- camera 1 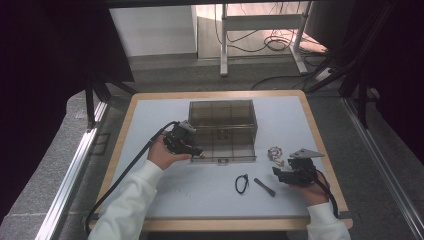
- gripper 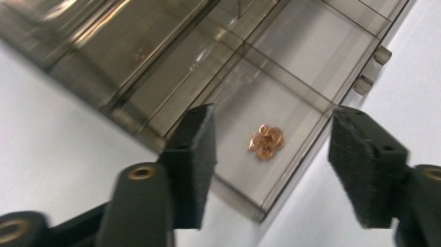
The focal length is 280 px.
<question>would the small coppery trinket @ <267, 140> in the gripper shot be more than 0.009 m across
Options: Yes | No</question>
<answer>Yes</answer>
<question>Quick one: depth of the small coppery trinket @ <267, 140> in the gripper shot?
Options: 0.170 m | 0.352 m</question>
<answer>0.170 m</answer>
